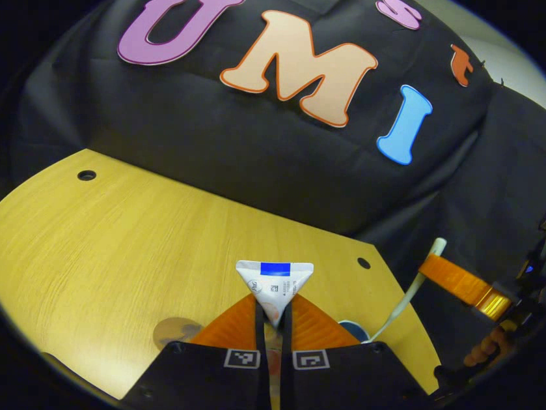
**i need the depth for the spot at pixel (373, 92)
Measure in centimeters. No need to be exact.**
43

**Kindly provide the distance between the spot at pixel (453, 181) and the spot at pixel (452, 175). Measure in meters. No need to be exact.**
0.03

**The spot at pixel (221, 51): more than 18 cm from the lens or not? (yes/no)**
Yes

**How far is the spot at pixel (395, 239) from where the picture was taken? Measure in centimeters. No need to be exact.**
73

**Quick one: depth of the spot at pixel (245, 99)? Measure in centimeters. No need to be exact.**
42

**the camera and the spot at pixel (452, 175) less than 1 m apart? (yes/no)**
Yes

